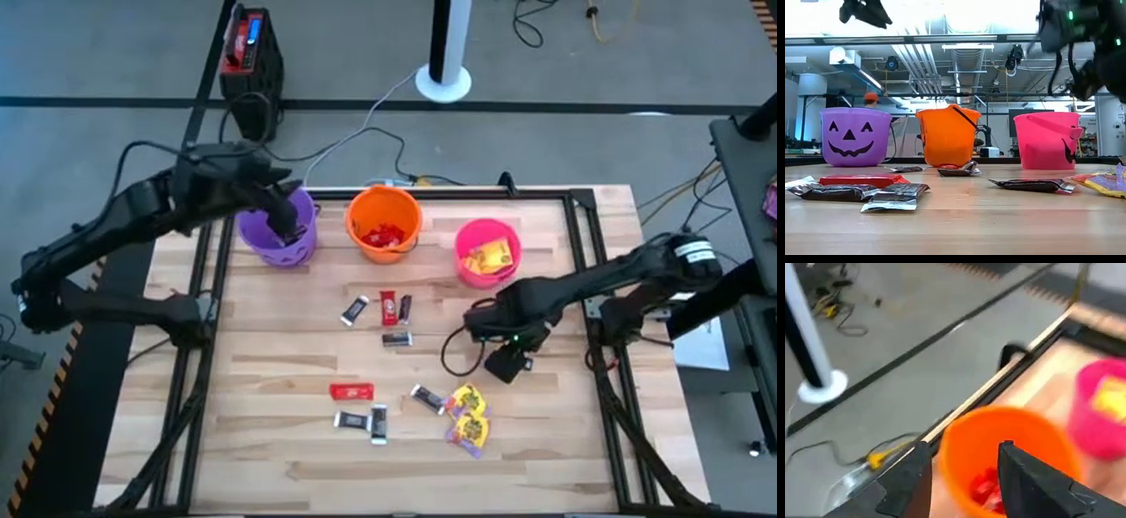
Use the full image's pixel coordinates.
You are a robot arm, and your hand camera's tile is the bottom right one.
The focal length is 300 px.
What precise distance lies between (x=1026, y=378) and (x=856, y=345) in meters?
1.775

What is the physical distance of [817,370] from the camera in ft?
5.524

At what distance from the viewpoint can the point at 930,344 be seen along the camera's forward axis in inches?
85.71

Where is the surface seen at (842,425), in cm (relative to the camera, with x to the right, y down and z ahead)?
(-63.8, 20.0, 163.5)

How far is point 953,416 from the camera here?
0.565 m

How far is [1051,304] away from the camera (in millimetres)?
2563

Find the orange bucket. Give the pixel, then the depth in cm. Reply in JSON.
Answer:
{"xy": [1039, 441], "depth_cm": 41.7}

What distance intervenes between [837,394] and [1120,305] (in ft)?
7.529

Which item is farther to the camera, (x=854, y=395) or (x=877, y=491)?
(x=854, y=395)

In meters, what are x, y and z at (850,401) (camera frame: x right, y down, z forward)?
(-0.634, 0.070, 1.766)

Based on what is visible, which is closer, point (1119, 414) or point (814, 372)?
point (1119, 414)

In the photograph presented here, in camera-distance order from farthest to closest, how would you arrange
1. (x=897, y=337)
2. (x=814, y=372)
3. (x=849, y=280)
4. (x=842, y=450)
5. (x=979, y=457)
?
(x=849, y=280)
(x=897, y=337)
(x=814, y=372)
(x=842, y=450)
(x=979, y=457)

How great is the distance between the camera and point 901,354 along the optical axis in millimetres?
2098

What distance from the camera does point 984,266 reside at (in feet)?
10.360

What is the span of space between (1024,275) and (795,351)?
2.270 metres

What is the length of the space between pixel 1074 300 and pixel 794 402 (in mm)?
1606

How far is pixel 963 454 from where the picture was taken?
0.418 m

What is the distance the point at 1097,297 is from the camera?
2625mm
